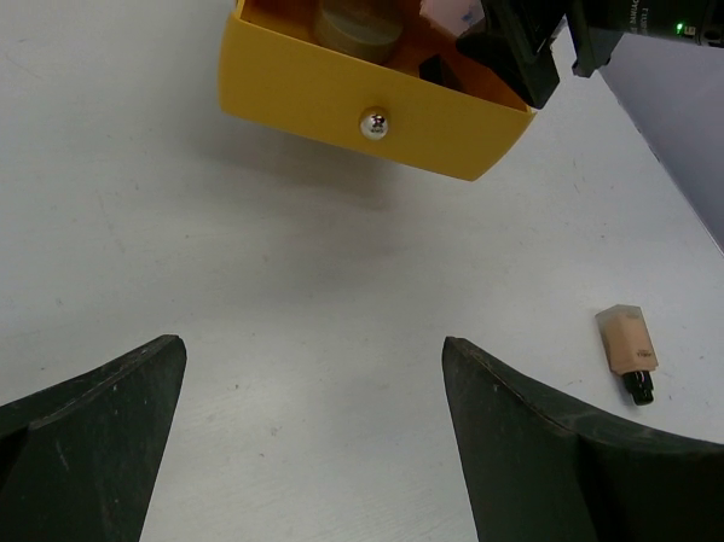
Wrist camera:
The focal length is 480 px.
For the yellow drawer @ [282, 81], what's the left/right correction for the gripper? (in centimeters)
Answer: Left: 2.8 cm
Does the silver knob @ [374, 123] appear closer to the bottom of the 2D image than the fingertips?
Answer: No
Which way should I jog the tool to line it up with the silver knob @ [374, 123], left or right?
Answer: Right
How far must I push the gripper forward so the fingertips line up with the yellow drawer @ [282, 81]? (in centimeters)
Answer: ~23.7 cm
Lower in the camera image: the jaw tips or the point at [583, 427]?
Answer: The point at [583, 427]
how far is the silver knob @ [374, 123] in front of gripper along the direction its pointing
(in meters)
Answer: ~0.227 m
